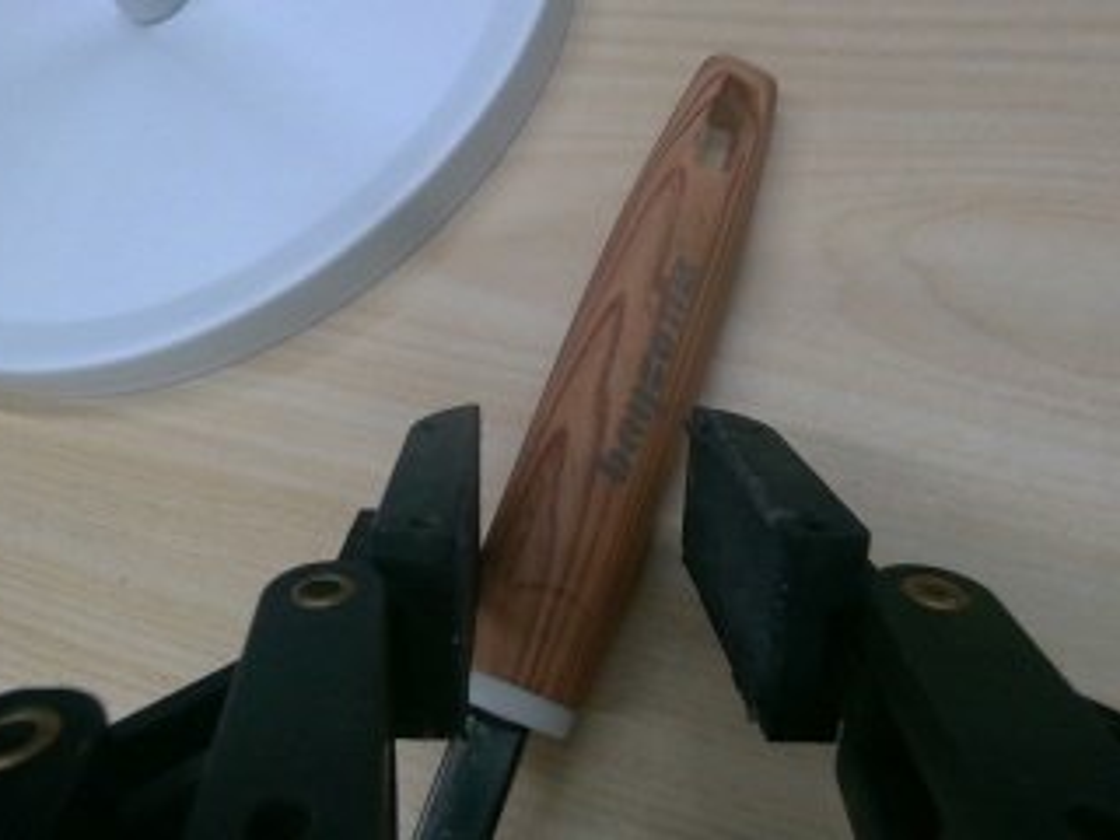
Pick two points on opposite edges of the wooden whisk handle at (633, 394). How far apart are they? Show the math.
True size ≈ 2.3 cm
Endpoints: (553, 365), (688, 415)
Apparent size = √((688 − 553)² + (415 − 365)²) = 144 px
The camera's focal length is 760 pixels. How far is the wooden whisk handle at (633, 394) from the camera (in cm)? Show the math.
Distance from the camera = focal length × true size ÷ apparent size = 760 × 2.3 ÷ 144 = 12.1 cm
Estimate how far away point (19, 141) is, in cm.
18.5
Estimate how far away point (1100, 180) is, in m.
0.129
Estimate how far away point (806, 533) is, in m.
0.070
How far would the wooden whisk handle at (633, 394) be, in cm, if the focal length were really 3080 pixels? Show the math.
Distance from the camera = focal length × true size ÷ apparent size = 3080 × 2.3 ÷ 144 = 49.2 cm
